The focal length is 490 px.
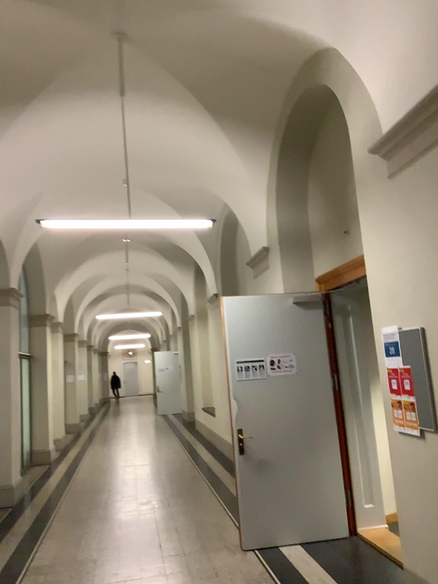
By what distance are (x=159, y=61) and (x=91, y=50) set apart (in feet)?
2.20

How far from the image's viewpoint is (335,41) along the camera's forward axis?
345 cm

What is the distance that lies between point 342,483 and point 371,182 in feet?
9.54

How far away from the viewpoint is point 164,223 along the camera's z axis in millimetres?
4328

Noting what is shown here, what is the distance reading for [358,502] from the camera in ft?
15.4

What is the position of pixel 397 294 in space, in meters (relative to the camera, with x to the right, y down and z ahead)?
(1.12, 0.05, 3.05)

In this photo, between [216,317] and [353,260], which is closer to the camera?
[353,260]

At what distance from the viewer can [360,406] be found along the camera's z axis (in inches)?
191

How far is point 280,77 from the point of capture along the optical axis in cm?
469

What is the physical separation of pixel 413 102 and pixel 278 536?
3.79 meters

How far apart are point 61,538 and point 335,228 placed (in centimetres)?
400

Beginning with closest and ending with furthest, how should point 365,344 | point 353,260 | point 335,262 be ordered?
point 353,260
point 335,262
point 365,344

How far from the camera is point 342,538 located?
4.39 metres

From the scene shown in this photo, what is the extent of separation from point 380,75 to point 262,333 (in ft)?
8.43

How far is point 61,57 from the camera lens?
4.63 meters

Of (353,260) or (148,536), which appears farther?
(148,536)

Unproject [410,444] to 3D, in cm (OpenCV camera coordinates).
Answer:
(119, 99, 301)

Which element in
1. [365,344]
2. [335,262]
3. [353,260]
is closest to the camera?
[353,260]

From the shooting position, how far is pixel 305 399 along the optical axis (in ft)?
15.5

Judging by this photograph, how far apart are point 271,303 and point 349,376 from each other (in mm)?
1069

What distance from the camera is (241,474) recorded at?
451cm

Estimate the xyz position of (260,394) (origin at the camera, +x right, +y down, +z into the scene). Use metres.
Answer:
(0.41, 1.05, 4.68)
